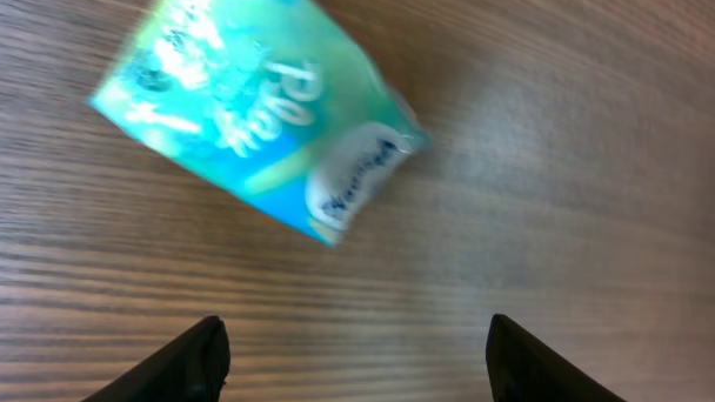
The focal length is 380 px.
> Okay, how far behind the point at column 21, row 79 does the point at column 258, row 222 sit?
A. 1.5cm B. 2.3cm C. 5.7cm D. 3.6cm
D
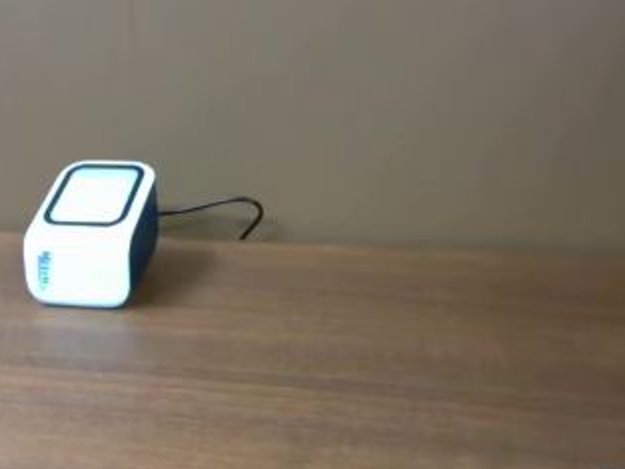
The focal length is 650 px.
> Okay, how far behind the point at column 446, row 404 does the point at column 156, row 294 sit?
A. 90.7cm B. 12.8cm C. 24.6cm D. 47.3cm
B
